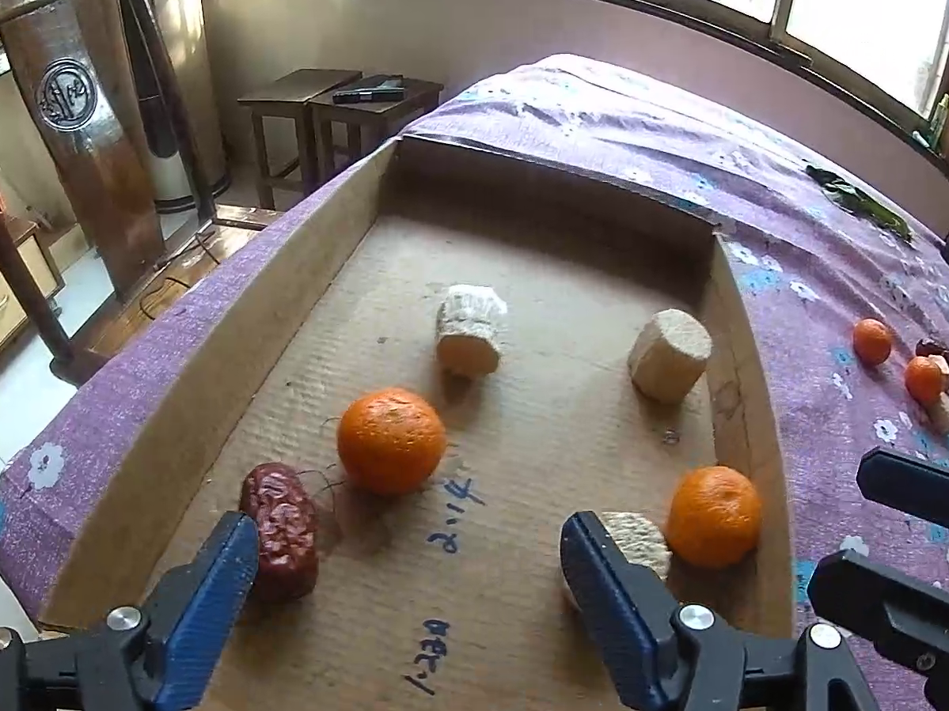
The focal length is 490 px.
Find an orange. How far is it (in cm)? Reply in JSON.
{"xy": [392, 440], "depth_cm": 14.7}
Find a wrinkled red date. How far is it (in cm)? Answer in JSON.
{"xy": [273, 494], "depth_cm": 13.6}
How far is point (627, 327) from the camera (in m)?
0.225
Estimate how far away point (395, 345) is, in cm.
20.8
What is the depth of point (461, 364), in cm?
18.9
